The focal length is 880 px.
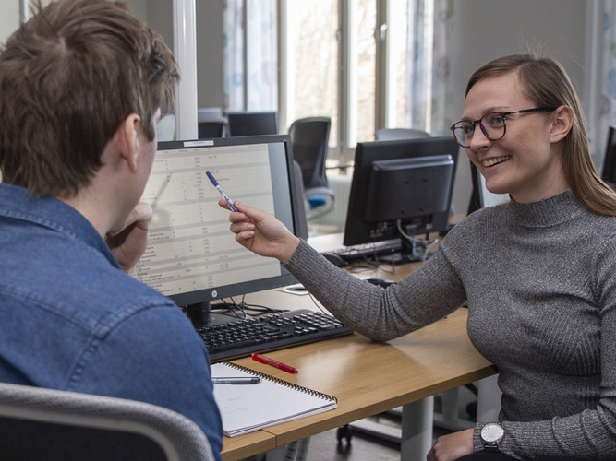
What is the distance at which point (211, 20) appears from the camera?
7740mm

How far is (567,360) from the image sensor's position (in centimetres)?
155

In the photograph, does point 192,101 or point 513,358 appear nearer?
point 513,358

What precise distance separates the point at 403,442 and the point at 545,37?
392 cm

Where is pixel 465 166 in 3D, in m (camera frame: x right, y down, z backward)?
(1.02, -0.42, -5.72)

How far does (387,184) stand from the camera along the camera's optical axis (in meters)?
2.76

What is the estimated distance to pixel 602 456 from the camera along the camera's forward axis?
1.51m

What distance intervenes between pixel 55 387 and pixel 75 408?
88 millimetres

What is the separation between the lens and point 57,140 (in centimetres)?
92

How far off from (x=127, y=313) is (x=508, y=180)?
103 centimetres

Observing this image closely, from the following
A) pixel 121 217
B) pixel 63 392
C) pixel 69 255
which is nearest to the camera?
pixel 63 392

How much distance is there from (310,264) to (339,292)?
0.08 metres

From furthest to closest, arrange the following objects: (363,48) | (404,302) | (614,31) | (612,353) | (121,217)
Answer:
1. (363,48)
2. (614,31)
3. (404,302)
4. (612,353)
5. (121,217)

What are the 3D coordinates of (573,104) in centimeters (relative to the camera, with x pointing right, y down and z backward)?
(49, -23, -165)

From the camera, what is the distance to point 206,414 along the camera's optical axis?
0.84 meters

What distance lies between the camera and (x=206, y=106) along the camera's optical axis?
8110 mm

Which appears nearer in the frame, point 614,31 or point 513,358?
point 513,358

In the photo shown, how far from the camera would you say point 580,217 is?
5.30 feet

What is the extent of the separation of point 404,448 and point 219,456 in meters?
1.30

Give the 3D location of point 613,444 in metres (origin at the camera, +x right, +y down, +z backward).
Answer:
(0.51, 0.36, -1.49)

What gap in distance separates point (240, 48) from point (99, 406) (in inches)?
273

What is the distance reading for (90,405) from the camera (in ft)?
2.31
